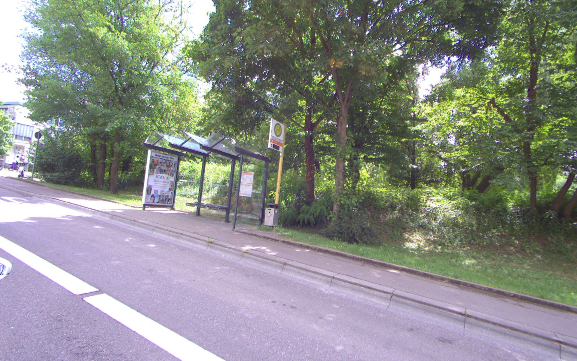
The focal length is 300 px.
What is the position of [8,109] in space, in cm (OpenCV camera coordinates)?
(-4656, -1260, 4910)

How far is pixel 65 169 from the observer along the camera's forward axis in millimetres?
18168

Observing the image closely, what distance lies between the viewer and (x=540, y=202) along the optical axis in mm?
11157

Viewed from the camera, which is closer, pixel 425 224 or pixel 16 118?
pixel 425 224

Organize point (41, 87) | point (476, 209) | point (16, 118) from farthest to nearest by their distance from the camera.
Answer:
1. point (16, 118)
2. point (41, 87)
3. point (476, 209)

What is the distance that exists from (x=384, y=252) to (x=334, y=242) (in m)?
1.40

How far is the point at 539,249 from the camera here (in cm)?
943

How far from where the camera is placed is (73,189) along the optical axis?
15.2 m

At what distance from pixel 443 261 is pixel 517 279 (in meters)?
1.82

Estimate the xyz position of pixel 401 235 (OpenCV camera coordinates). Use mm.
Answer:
(4182, 1697, 11143)

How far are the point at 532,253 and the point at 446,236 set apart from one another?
239cm

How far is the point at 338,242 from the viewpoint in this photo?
890 centimetres

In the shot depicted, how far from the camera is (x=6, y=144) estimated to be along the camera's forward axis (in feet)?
145

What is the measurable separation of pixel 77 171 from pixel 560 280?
927 inches

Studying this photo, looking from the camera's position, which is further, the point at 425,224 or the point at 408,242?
the point at 425,224

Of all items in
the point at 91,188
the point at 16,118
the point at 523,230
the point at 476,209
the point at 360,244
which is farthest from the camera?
the point at 16,118

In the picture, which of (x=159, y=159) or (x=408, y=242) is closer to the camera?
(x=408, y=242)

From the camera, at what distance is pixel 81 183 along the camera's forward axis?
19.1 metres

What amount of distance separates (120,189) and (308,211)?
14354 mm

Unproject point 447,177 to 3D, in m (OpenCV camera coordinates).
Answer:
(13.33, -0.90, 25.04)

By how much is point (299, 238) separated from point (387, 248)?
3.29 metres

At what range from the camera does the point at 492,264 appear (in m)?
8.49

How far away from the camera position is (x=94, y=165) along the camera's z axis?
65.8 feet
